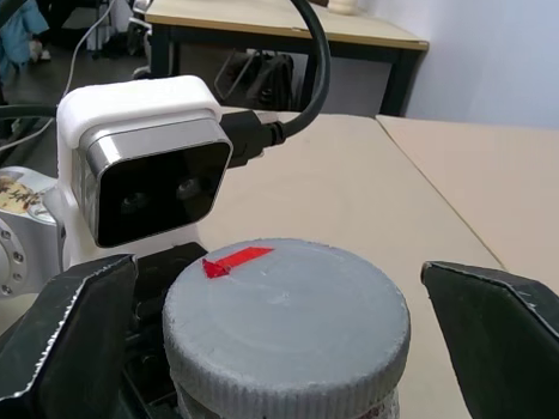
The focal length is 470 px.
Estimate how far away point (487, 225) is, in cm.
46.4
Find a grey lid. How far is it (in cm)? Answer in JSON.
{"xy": [293, 340], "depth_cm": 7.9}
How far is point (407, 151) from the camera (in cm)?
60.3
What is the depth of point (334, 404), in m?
0.072
